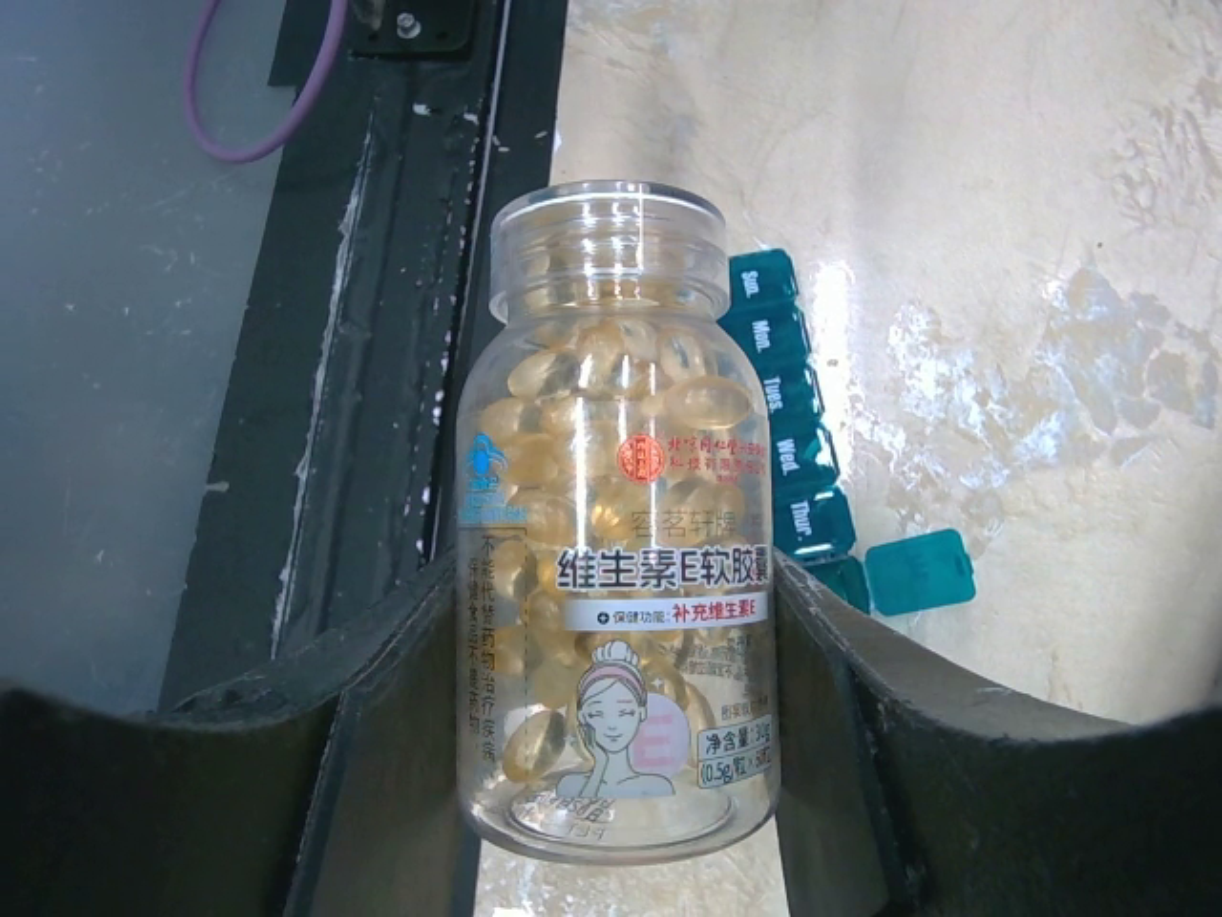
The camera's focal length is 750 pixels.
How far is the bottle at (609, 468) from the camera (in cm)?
10.4
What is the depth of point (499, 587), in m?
0.10
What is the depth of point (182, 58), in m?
0.44
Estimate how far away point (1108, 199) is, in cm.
36.4
